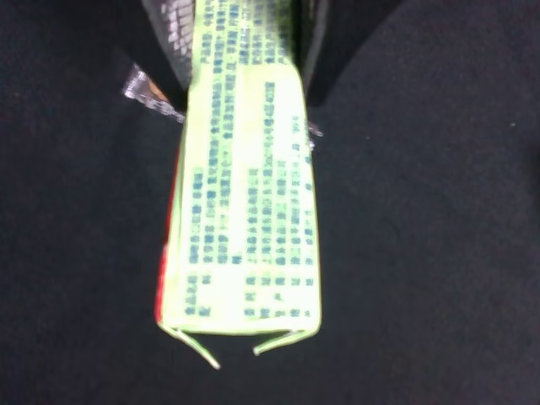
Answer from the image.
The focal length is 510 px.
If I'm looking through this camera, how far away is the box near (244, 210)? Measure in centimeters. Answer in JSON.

{"result_cm": 9.9}

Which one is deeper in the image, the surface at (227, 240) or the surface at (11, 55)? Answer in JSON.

{"result": "surface at (11, 55)"}

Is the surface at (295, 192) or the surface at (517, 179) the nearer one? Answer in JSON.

{"result": "surface at (295, 192)"}

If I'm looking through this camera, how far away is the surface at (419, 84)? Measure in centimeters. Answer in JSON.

{"result_cm": 39.2}

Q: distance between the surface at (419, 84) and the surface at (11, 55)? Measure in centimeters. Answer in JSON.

{"result_cm": 30.0}

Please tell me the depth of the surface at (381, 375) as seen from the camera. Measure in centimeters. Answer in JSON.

{"result_cm": 38.9}

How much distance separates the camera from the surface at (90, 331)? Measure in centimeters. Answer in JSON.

{"result_cm": 36.9}

